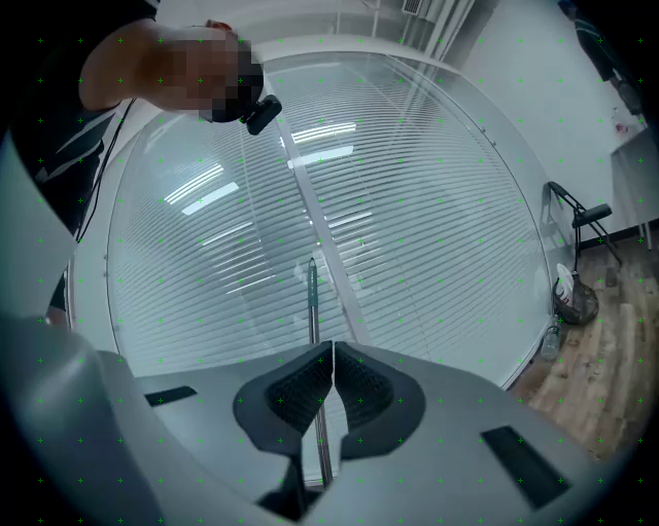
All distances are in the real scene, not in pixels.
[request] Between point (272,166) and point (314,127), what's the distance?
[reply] 0.213 metres
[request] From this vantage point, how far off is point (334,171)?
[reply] 0.393 metres
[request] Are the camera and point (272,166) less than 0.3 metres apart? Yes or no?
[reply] no
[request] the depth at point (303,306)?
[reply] 0.349 metres
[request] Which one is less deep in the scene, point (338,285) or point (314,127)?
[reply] point (338,285)
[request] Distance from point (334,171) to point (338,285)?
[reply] 0.308 metres
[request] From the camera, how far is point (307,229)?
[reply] 0.373 metres
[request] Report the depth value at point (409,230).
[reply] 0.373 metres
